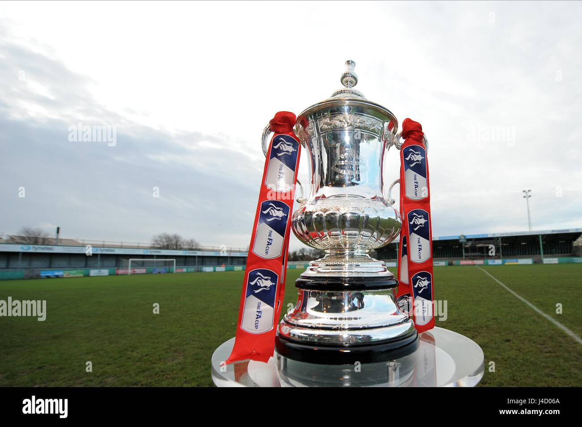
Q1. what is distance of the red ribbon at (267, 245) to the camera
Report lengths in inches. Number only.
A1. 30.5

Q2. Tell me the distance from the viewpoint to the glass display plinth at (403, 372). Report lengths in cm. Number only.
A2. 66.0

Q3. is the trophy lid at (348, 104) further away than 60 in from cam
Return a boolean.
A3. False

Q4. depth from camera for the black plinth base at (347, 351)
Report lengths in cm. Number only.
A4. 62.2

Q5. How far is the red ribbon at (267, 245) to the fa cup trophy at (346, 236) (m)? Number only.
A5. 0.168

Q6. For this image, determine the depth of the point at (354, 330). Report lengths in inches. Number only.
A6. 26.2

